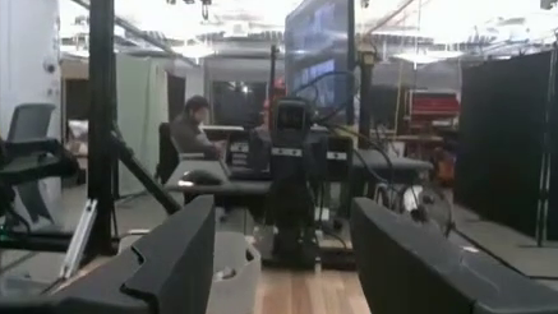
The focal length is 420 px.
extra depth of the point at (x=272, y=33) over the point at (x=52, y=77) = 0.64 m
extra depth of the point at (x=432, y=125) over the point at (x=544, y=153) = 1.11 m
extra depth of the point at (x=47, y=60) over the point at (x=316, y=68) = 2.82 m
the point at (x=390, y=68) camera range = 4.99 m
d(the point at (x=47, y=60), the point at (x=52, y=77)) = 0.18 m
